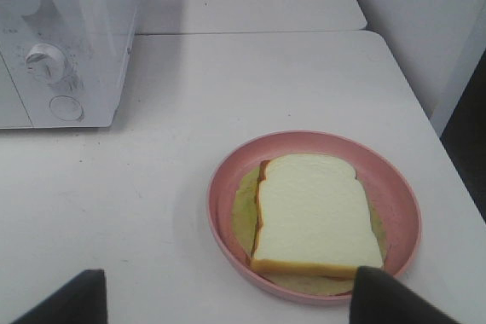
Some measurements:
- Advance the TCP 30 cm along its approach direction: would it remain short of the sandwich located at [315, 213]?
(a) Yes
(b) No
- b
- Wrist camera view: which way, up or down, to aim the gripper at the microwave located at [8, 69]?
(a) down
(b) up
- b
- The distance from the gripper fingertips to the round pink plate located at [402, 197] is what?
(a) 56.0 cm
(b) 36.4 cm
- b
- Determine whether the sandwich located at [315, 213] is positioned to the right of the gripper in the frame.
(a) No
(b) Yes
- b
